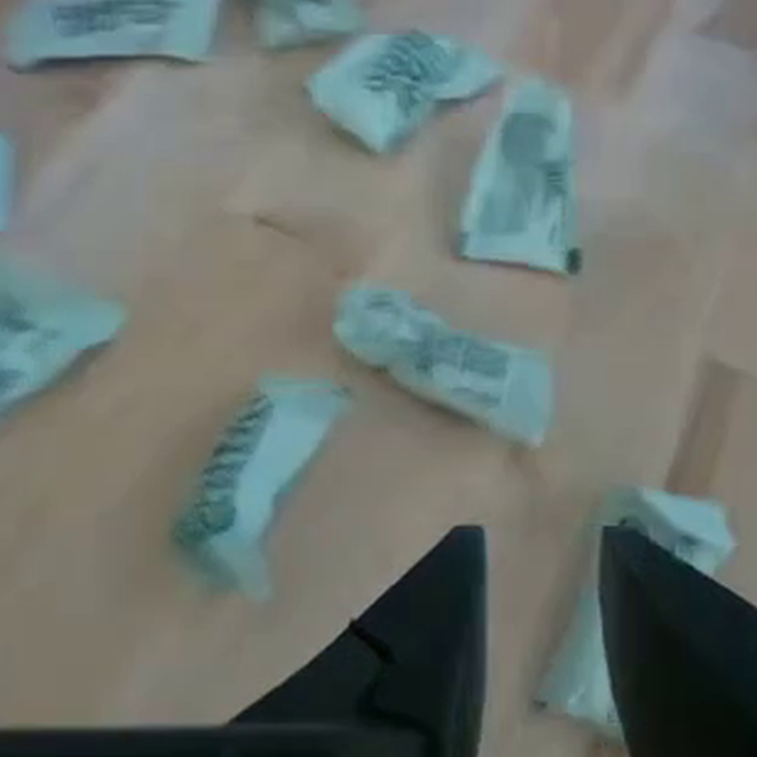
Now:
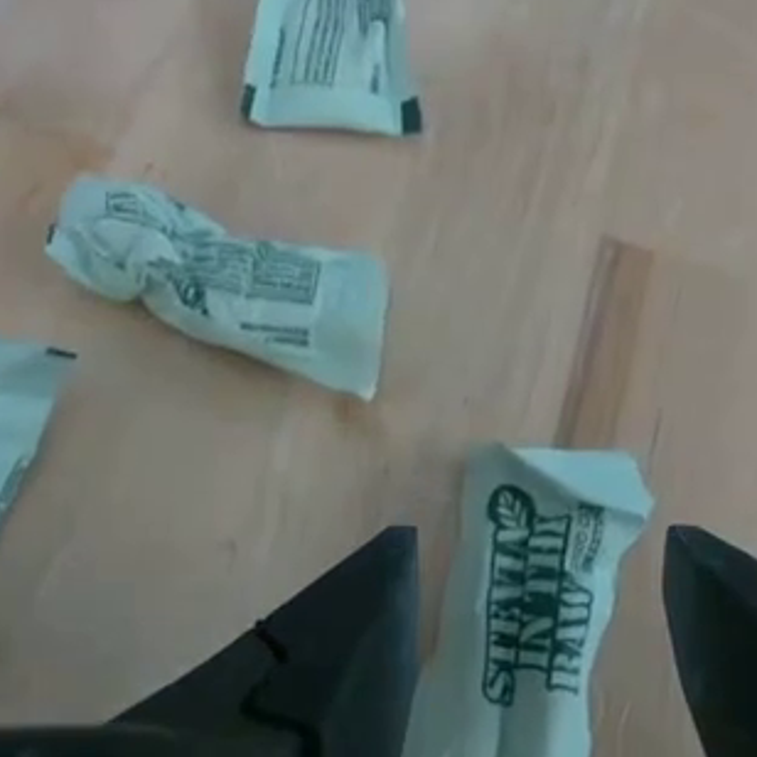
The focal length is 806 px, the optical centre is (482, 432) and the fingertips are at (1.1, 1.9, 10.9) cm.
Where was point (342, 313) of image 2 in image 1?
[524, 387]
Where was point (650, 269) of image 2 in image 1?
[737, 383]
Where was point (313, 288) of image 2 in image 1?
[505, 369]
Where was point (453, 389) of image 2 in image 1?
[592, 447]
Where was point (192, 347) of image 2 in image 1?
[415, 402]
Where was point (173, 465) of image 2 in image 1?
[399, 476]
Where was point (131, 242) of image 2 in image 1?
[386, 326]
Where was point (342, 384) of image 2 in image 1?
[519, 435]
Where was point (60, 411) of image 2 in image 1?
[333, 430]
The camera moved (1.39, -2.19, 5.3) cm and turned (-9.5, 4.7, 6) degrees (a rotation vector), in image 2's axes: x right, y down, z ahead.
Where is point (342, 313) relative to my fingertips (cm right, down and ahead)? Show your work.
Match in image 1: (524, 387)
Lens distortion: small
With the camera's turn undone = (524, 387) rotated by (9.5, -4.7, -6) degrees = (446, 250)
Disparity in x = 446 − 342 = 104 px
Pixels from centre = 446 − 482 = -36 px
Depth = (focal length × move right − pixels from centre × move ahead) ÷ disparity = (806 × 1.39 − (-36) × 5.3) ÷ 104 = (1120.34 − (-190.8)) ÷ 104 = 1311.14 ÷ 104 = 12.6 cm
Right of the camera = (x − centre x) × depth ÷ focal length = (342 − 482) × 12.6 ÷ 806 = -2.2 cm
Down from the camera = (y − centre y) × depth ÷ focal length = (313 − 432) × 12.6 ÷ 806 = -1.9 cm
Offset = (right, down, depth) − fingertips = (-2.2, -1.9, 12.6) − (1.1, 1.9, 10.9) = (-3.3, -3.8, 1.7) cm
Would closing now pinch that exact spot? no
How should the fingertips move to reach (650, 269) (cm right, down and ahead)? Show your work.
Match in image 1: (737, 383)
Lens distortion: small
With the camera's turn undone = (737, 383) rotated by (9.5, -4.7, -6) degrees = (658, 226)
Disparity in y = 226 − 269 = -43 px
Pixels from centre = 226 − 432 = -206 px
Depth = (focal length × move down − pixels from centre × move ahead) ÷ disparity = (806 × (-2.19) − (-206) × 5.3) ÷ (-43) = (-1765.14 − (-1091.8)) ÷ (-43) = -673.34 ÷ (-43) = 15.7 cm
Right of the camera = (x − centre x) × depth ÷ focal length = (650 − 482) × 15.7 ÷ 806 = 3.3 cm
Down from the camera = (y − centre y) × depth ÷ focal length = (269 − 432) × 15.7 ÷ 806 = -3.2 cm
Offset = (right, down, depth) − fingertips = (3.3, -3.2, 15.7) − (1.1, 1.9, 10.9) = (2.2, -5.1, 4.8) cm
Would closing now pinch that exact spot? no
